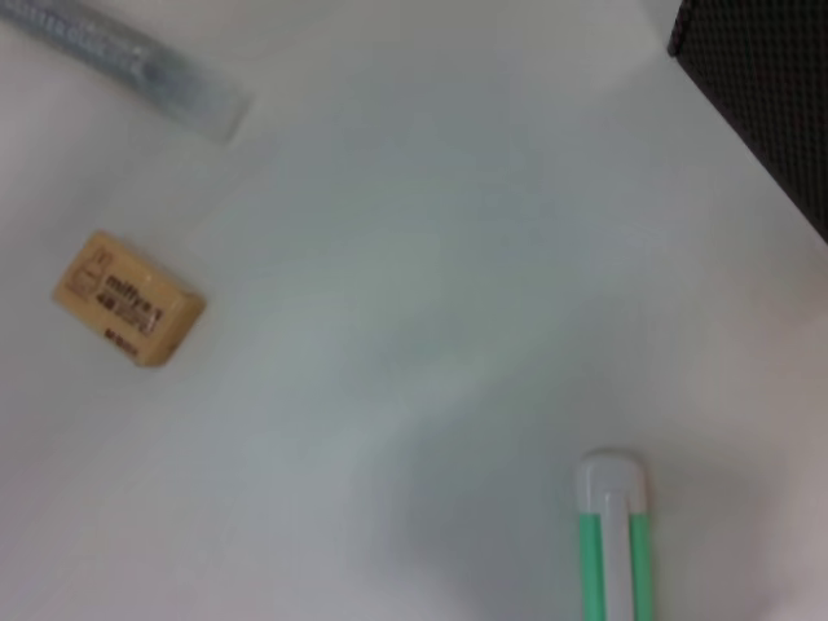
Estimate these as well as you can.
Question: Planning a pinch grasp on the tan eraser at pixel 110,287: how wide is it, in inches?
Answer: The tan eraser at pixel 110,287 measures 0.8in across.

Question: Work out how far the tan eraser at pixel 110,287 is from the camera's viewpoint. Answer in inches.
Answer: Seen from the camera, the tan eraser at pixel 110,287 lies at a depth of 7.8in.

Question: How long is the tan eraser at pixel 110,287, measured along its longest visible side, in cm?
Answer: Measured along its longest side, the tan eraser at pixel 110,287 is about 3.4cm.

